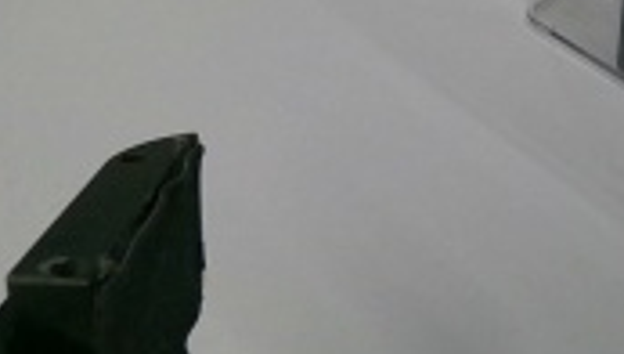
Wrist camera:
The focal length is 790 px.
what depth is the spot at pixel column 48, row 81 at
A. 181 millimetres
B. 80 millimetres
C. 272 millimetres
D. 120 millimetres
C.
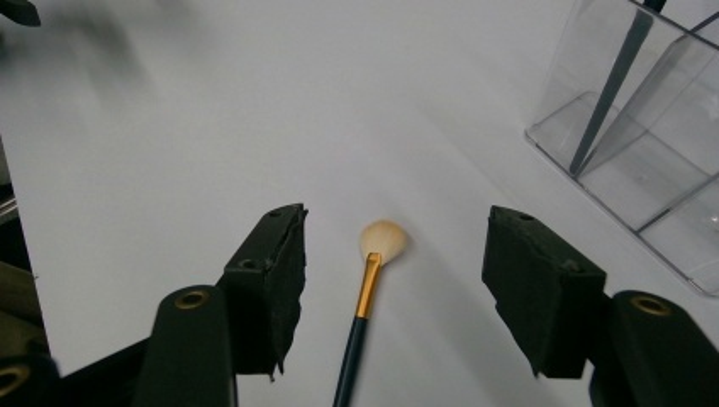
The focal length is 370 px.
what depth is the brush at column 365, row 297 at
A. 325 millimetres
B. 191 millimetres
B.
